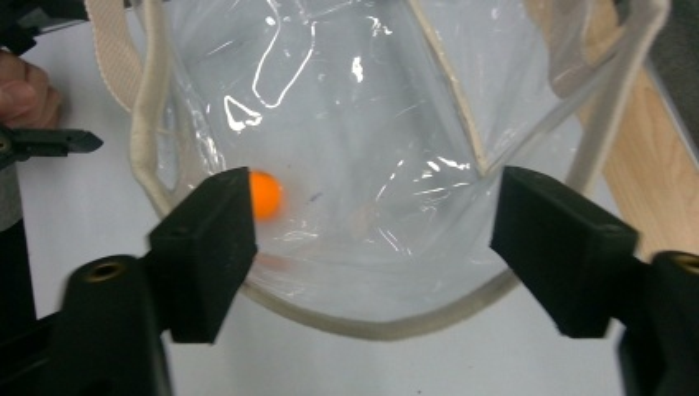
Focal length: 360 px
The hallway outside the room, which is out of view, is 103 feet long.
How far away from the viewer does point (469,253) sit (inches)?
12.0

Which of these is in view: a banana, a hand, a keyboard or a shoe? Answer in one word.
Hand

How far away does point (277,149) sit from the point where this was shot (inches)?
12.7

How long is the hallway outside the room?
The hallway is 103 feet long.

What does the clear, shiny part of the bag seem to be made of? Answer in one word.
Plastic

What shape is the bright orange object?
Round, like a ball

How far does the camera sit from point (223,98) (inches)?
13.1

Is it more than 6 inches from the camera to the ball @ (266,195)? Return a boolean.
True

